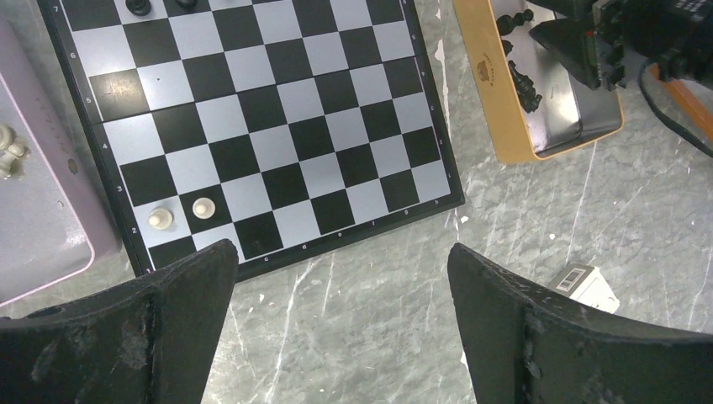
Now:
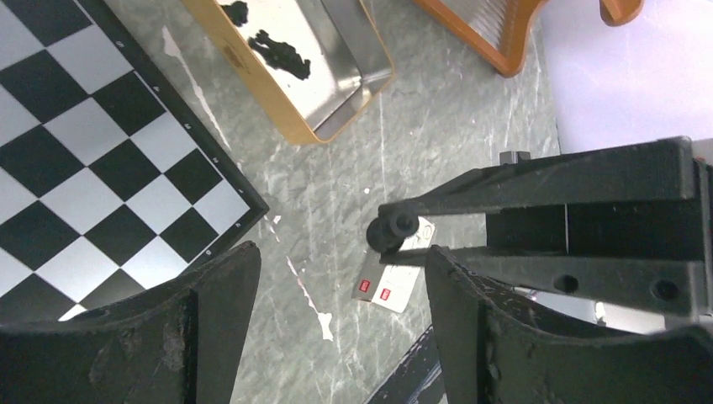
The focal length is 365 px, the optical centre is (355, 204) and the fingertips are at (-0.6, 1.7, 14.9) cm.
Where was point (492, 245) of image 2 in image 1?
out of view
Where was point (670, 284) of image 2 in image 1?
out of view
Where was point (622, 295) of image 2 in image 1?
out of view
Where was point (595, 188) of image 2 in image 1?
out of view
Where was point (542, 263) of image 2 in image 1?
out of view
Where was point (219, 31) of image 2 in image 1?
[482, 49]
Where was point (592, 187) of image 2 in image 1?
out of view
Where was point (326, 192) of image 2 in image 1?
[514, 218]
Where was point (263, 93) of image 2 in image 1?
[496, 107]
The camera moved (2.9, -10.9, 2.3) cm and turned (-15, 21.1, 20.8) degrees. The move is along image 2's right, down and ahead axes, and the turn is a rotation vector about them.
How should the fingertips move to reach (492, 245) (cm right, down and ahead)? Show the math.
In image 1: out of view, so can't triangulate
Depth by eye ≈ 20.8 cm
Right of the camera = (x - centre x) · depth / focal length = (492 - 355) · 20.8 / 365 = 7.8 cm
Down from the camera = (y - centre y) · depth / focal length = (245 - 204) · 20.8 / 365 = 2.3 cm
From the fingertips = (right, down, depth) - fingertips = (7.8, 2.3, 20.8) - (-0.6, 1.7, 14.9) = (8.4, 0.6, 5.9) cm
If I closed now, would that point be between the fingertips? no
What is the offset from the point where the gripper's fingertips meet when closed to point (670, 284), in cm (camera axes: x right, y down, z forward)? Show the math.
In image 1: out of view, so can't triangulate
Depth by eye ≈ 13.6 cm
Right of the camera ≈ 11.9 cm
Down from the camera ≈ 3.1 cm
From the fingertips = (right, down, depth) - fingertips = (11.9, 3.1, 13.6) - (-0.6, 1.7, 14.9) = (12.5, 1.4, -1.3) cm
If I closed now, would that point be between the fingertips? no
